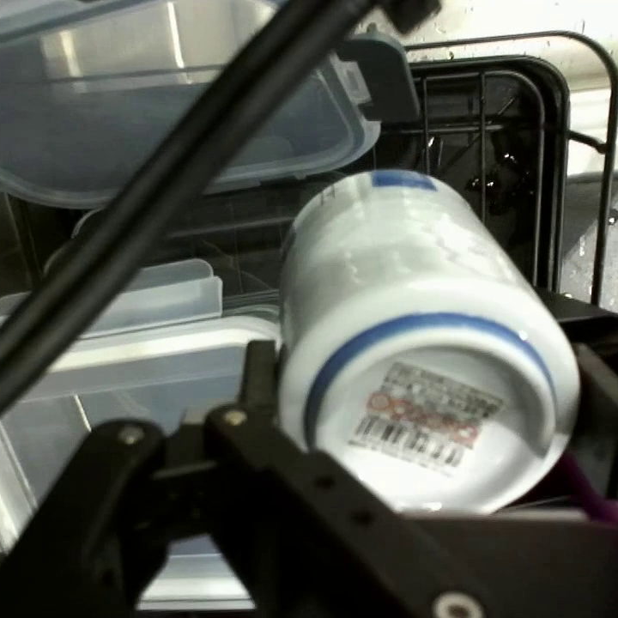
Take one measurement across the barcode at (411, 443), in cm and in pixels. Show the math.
Actual span ≈ 2.6 cm
Opposite edges: (360, 423), (460, 462)
Apparent span = √((460 − 360)² + (462 − 423)²) = 107 px
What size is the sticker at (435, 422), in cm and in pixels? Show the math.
Actual span ≈ 2.7 cm
Opposite edges: (369, 400), (477, 437)
Apparent span = √((477 − 369)² + (437 − 400)²) = 114 px
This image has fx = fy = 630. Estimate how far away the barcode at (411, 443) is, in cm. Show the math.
Distance = focal length × actual span / apparent span = 630 × 2.6 / 107 = 15.3 cm
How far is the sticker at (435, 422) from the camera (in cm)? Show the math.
Distance = focal length × actual span / apparent span = 630 × 2.7 / 114 = 14.9 cm
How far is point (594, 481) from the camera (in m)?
0.138
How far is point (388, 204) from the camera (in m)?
0.171
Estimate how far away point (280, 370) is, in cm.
14.3
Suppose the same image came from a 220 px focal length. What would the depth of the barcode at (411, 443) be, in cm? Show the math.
Distance = focal length × actual span / apparent span = 220 × 2.6 / 107 = 5.3 cm
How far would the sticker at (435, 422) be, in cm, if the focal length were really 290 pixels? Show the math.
Distance = focal length × actual span / apparent span = 290 × 2.7 / 114 = 6.9 cm
